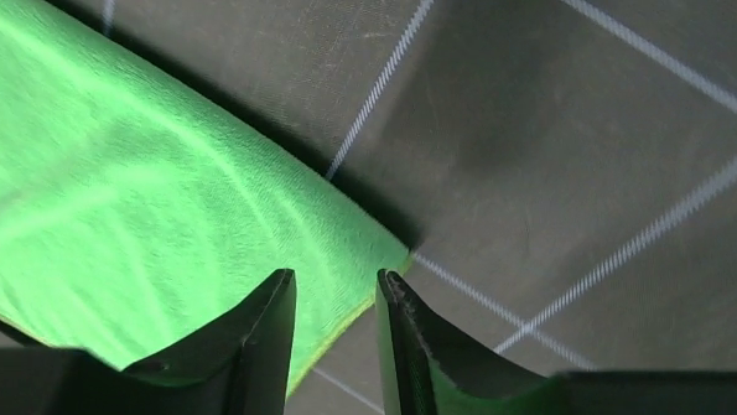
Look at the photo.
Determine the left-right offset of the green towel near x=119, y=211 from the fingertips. Probably 11.3 centimeters left.
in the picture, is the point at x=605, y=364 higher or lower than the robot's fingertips In the picture, the point at x=605, y=364 appears lower than the robot's fingertips.
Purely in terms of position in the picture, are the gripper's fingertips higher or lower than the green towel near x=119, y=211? The gripper's fingertips are lower in the picture.
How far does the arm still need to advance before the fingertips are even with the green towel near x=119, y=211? 8.1 centimeters from the fingertips.
